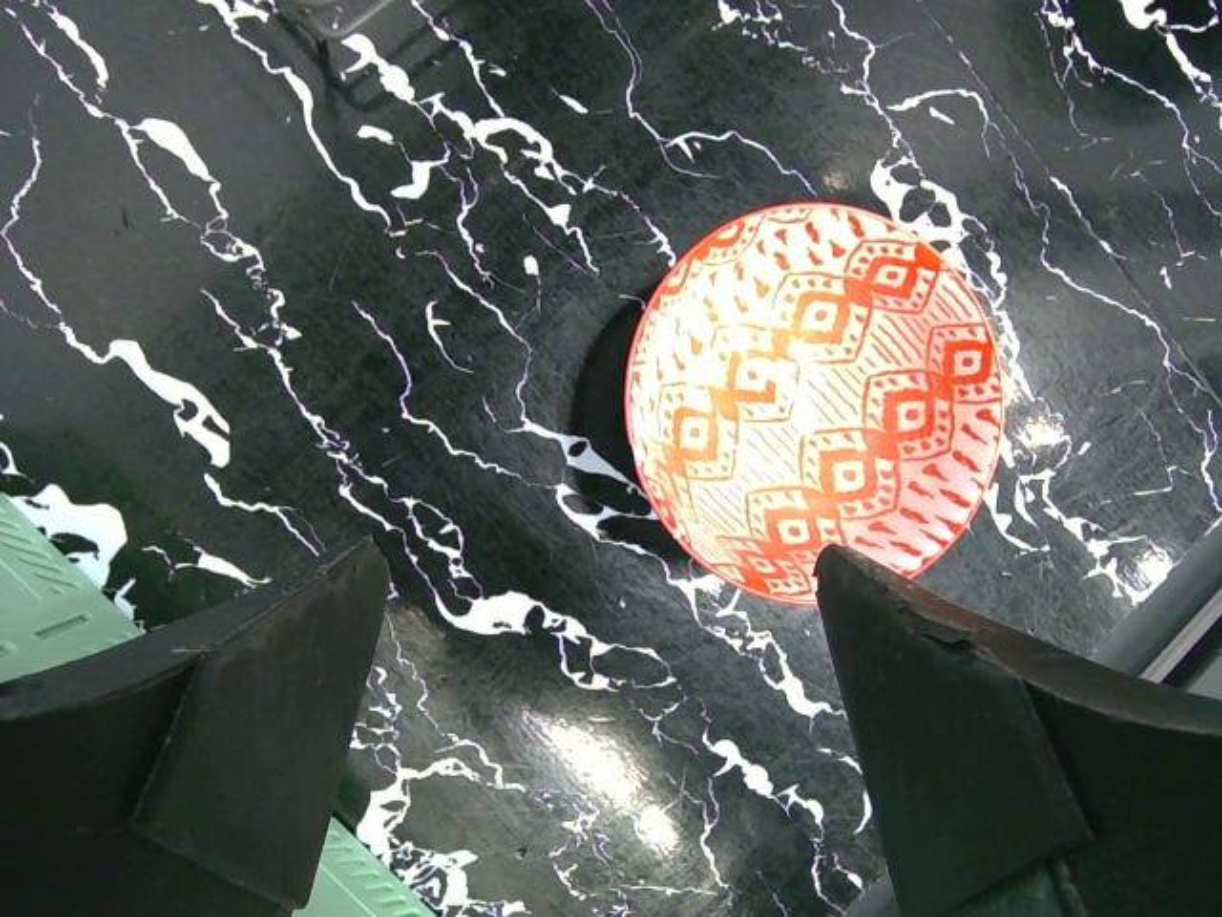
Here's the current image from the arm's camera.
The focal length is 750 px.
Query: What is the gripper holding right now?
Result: Nothing, its jaws look open and empty
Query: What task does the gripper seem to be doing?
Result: It seems to be reaching toward a round patterned bowl, perhaps to pick it up.
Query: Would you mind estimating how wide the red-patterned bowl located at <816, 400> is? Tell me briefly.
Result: I'd put it at 11.7 cm.
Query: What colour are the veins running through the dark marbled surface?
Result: White
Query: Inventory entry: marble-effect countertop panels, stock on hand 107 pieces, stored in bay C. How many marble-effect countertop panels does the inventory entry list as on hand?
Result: 107 pieces
